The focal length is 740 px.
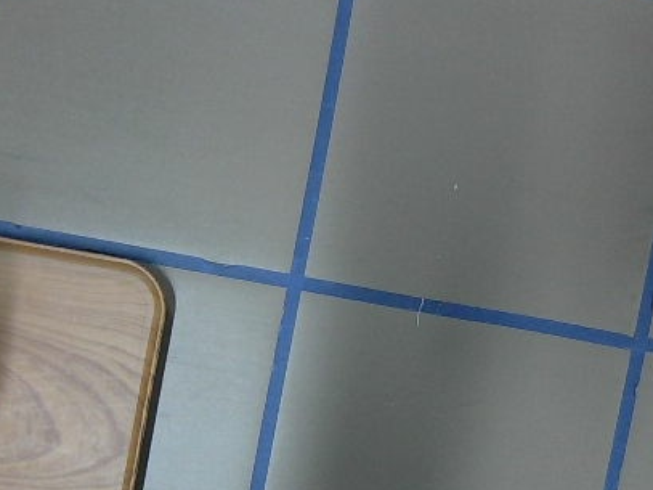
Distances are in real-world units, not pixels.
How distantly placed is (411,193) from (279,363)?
5.79 inches

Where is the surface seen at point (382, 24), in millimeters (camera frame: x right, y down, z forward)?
(38, -149, 513)

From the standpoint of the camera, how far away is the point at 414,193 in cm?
51.0

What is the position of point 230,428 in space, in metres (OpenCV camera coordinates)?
(-0.066, 0.125, 0.502)

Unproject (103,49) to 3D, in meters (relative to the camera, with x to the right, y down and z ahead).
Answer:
(-0.150, -0.131, 0.508)

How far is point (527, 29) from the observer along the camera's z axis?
0.515 meters

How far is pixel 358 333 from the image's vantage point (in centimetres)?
50.6

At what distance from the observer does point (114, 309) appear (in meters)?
0.501

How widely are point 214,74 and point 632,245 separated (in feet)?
1.014

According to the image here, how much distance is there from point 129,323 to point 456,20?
0.994 feet

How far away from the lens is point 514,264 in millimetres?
510

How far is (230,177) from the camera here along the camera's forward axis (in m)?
0.508

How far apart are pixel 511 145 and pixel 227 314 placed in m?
0.226

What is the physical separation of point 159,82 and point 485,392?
0.306 meters

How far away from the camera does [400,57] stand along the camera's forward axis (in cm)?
51.2

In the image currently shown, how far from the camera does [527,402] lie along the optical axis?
50.7 centimetres

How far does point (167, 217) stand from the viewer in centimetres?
50.6

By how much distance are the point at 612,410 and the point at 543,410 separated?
0.158ft
